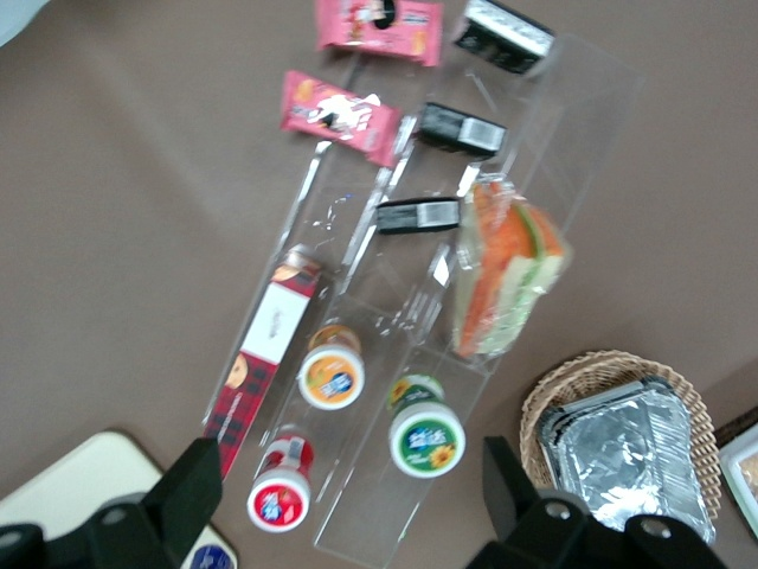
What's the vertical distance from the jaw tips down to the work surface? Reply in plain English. The tips are 39.9 centimetres up.
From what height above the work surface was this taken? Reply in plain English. The camera is at 54.1 centimetres.
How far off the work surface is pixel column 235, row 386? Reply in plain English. It's 11.2 centimetres up.
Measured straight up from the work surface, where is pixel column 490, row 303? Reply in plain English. It's 21.9 centimetres up.
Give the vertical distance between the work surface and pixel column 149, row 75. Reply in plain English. Its height is 0.0 centimetres.
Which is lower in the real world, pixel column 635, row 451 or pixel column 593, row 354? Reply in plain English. It's pixel column 593, row 354.
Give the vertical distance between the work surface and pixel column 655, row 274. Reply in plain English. Its height is 0.0 centimetres.
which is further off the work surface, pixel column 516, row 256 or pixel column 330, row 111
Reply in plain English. Pixel column 516, row 256 is higher.
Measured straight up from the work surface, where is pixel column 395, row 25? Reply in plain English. It's 6.6 centimetres up.
